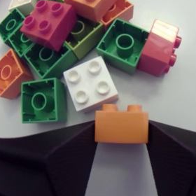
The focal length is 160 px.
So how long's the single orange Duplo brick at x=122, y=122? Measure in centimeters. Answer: approximately 3 cm
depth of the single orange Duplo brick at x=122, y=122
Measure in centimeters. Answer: approximately 9 cm
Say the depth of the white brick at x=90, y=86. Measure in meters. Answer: approximately 0.11 m
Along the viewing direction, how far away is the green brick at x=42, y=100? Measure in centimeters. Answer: approximately 11 cm
